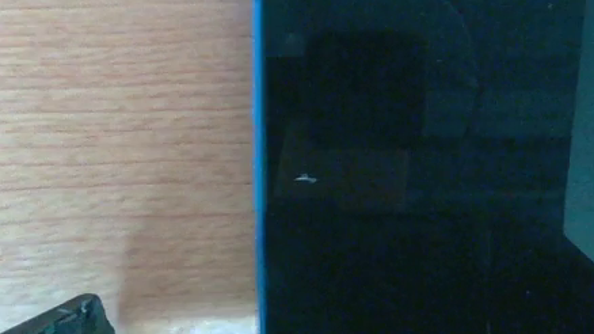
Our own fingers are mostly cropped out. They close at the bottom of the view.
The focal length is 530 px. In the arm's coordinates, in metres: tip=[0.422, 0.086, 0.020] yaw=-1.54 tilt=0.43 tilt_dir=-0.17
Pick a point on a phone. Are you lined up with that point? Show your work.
Phone: at (452, 59)
Where the gripper would land: (369, 319)
Gap right in the image ≈ 0.015 m
Gap up in the image ≈ 0.048 m
Image right, in the arm's axes = (cos(yaw), sin(yaw)) = (cos(-1.54), sin(-1.54)) = (0.031, -1.000)
Image up, in the arm's axes = (-sin(yaw), cos(yaw)) = (1.000, 0.031)
Move = gap right · image right + gap up · image up = 0.015 · (0.031, -1.000) + 0.048 · (1.000, 0.031) = (0.048, -0.014) m
Goal = tip + move = (0.422, 0.086) + (0.048, -0.014) = (0.470, 0.072) m
Length of the move = √(0.048² + (-0.014)²) = 0.050 m
Lined up (within 0.02 m)? 0.050 ≥ 0.02, so no
